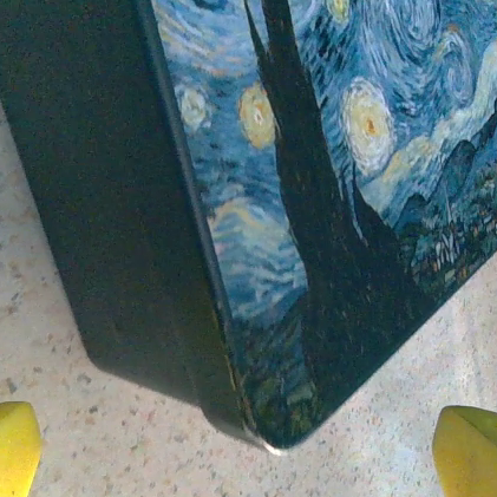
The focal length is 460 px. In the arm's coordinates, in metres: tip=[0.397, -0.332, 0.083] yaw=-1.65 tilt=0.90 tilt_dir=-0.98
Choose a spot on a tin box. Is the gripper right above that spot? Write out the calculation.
Tin box: pixel (325, 189)
Spot straight below the gripper: (235, 427)
Error right in the picture ≈ 0.020 m
Error up in the picture ≈ 0.051 m
Picture right, in the arm's axes = (cos(yaw), sin(yaw)) = (cos(-1.65), sin(-1.65)) = (-0.079, -0.997)
Picture up, in the arm's axes = (-sin(yaw), cos(yaw)) = (0.997, -0.079)
Move = error right × picture right + error up × picture up = 0.020 × (-0.079, -0.997) + 0.051 × (0.997, -0.079) = (0.049, -0.024) m
Target = tip + move = (0.397, -0.332) + (0.049, -0.024) = (0.446, -0.356) m
Length of the move = √(0.049² + (-0.024)²) = 0.055 m
Lined up (within 0.02 m)? 0.055 ≥ 0.02, so no
